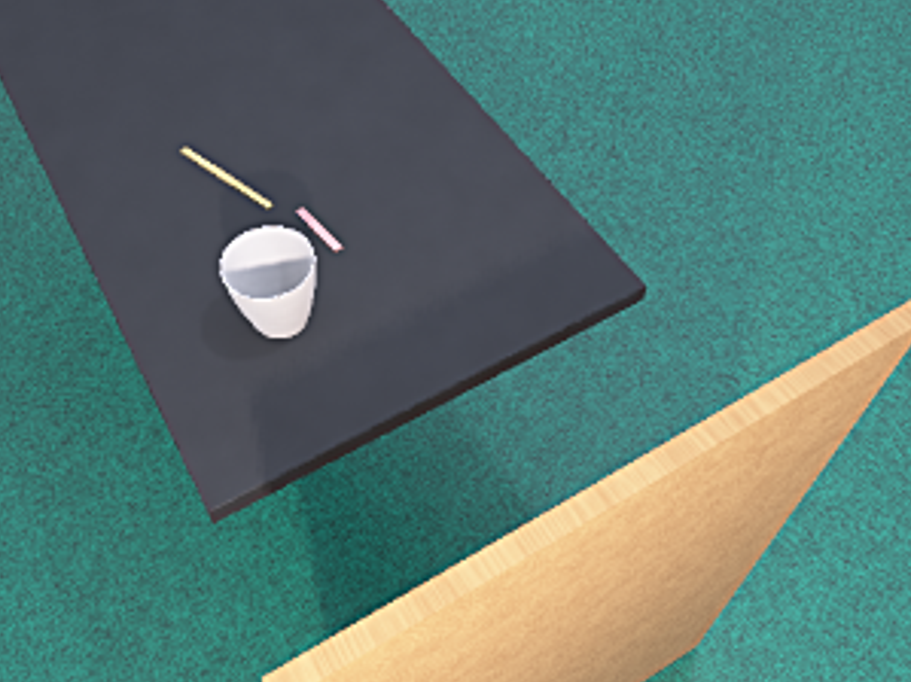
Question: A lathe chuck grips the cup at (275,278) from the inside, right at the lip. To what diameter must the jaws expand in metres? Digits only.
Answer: 0.097

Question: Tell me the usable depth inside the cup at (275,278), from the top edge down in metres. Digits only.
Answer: 0.096

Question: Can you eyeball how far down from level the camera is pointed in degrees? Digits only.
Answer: 56

